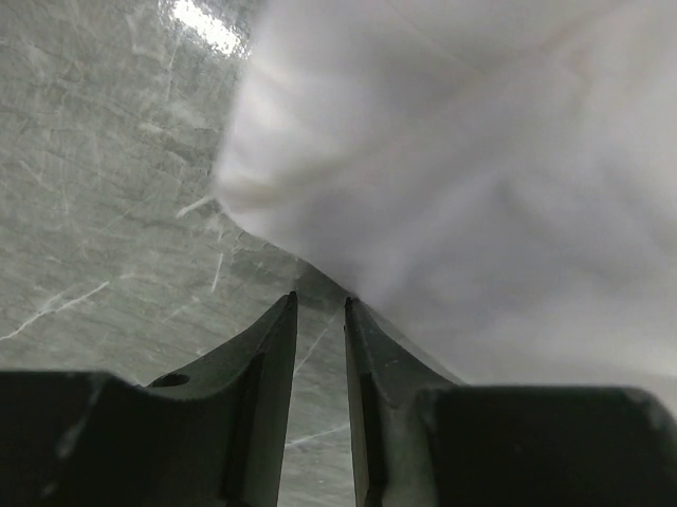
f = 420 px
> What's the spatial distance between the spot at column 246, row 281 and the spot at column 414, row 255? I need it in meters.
Roughly 0.062 meters in a straight line.
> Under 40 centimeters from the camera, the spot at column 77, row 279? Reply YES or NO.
YES
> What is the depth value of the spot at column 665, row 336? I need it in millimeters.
146 millimeters from the camera.
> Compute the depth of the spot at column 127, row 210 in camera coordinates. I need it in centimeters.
13.9 centimeters or so.
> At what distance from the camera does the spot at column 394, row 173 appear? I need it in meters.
0.120 meters or so.
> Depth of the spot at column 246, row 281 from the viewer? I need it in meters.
Looks like 0.154 meters.
